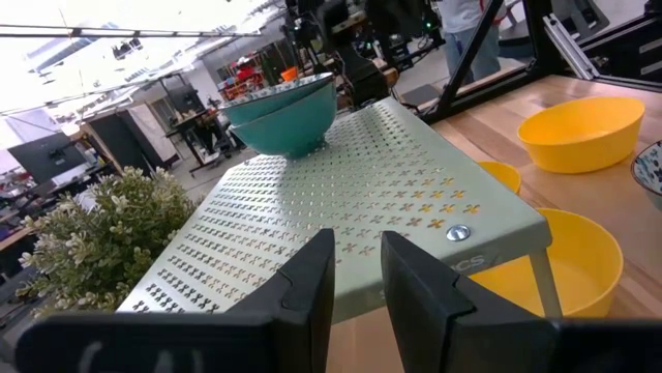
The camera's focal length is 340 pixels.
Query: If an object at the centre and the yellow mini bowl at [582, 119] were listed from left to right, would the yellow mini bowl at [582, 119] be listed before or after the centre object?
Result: after
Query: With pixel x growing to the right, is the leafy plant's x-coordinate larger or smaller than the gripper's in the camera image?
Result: smaller
